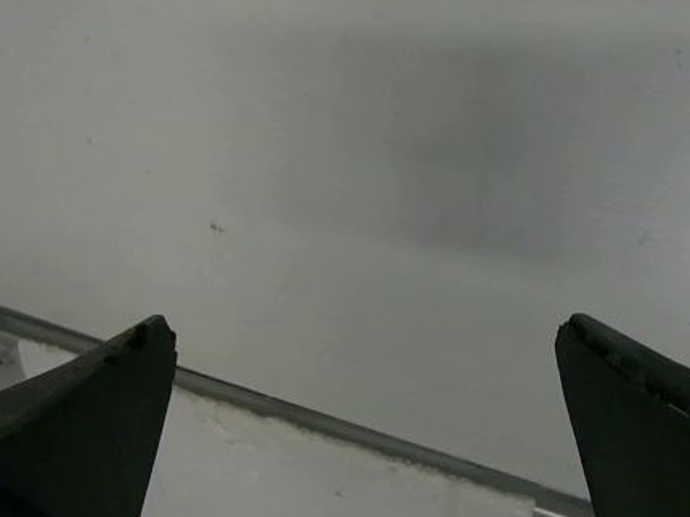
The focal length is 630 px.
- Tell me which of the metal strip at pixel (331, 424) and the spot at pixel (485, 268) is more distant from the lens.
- the metal strip at pixel (331, 424)
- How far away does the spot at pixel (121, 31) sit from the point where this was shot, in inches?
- about 13.3 inches
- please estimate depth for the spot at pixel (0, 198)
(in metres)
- about 0.447 metres
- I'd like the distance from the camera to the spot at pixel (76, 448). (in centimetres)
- about 10.2 centimetres
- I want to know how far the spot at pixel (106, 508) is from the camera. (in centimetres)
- about 11.3 centimetres
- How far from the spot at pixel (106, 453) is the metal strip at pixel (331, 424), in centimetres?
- about 29.8 centimetres
